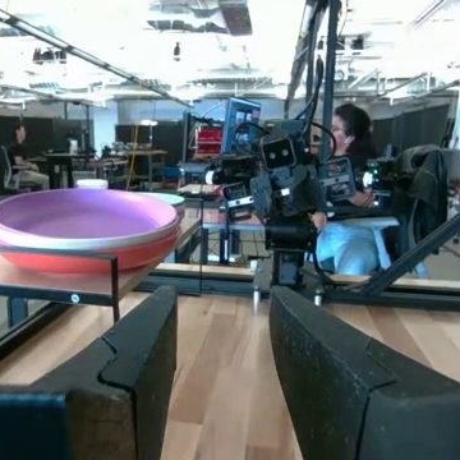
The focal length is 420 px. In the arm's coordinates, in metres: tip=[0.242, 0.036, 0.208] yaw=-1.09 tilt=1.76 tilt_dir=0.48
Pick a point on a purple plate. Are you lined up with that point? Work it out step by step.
Purple plate: pixel (68, 217)
Going straight down, the gripper lands: below the image
Offset right in the image ≈ -0.154 m
Offset up in the image ≈ 0.371 m
Image right, in the arm's axes = (cos(yaw), sin(yaw)) = (cos(-1.09), sin(-1.09)) = (0.462, -0.887)
Image up, in the arm's axes = (-sin(yaw), cos(yaw)) = (0.887, 0.462)
Move = offset right * image right + offset up * image up = -0.154 * (0.462, -0.887) + 0.371 * (0.887, 0.462) = (0.258, 0.308) m
Goal = tip + move = (0.242, 0.036) + (0.258, 0.308) = (0.500, 0.344) m
Distance to move = sqrt(0.258^2 + 0.308^2) = 0.402 m
Lined up (within 0.02 m)? 0.402 >= 0.02, so no
